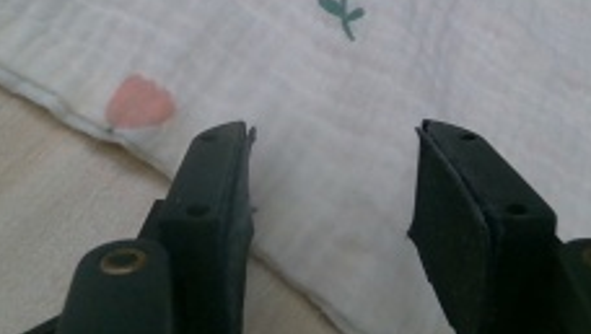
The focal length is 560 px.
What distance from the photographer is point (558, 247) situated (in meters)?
0.07

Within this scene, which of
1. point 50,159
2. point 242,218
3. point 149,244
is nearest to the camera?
point 149,244

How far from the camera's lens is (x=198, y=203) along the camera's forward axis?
2.99 inches

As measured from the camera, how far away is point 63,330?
0.06 m

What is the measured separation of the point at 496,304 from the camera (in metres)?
0.08

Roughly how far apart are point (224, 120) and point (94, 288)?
0.08 metres

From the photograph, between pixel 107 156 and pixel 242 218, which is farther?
pixel 107 156

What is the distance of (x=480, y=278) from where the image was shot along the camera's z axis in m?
0.08

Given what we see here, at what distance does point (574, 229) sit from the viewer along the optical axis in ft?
0.48

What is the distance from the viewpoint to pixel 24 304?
11.0 centimetres

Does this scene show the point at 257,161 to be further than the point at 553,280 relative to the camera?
Yes

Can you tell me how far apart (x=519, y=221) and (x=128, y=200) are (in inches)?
3.23

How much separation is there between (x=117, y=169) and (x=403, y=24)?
90mm

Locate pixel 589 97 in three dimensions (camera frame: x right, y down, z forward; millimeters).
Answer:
(89, -21, 170)

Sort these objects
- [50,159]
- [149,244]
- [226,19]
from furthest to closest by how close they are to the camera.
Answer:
[226,19] → [50,159] → [149,244]

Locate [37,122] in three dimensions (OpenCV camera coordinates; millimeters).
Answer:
(-58, -10, 124)

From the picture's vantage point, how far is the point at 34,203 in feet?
0.39

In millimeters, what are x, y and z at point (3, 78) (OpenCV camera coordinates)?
(-66, -20, 124)

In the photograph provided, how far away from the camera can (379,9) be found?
16.2 centimetres

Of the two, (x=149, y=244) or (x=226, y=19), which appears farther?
(x=226, y=19)

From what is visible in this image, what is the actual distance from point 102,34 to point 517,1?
12.7 centimetres

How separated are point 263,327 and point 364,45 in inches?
3.16

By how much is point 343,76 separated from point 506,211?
0.268ft
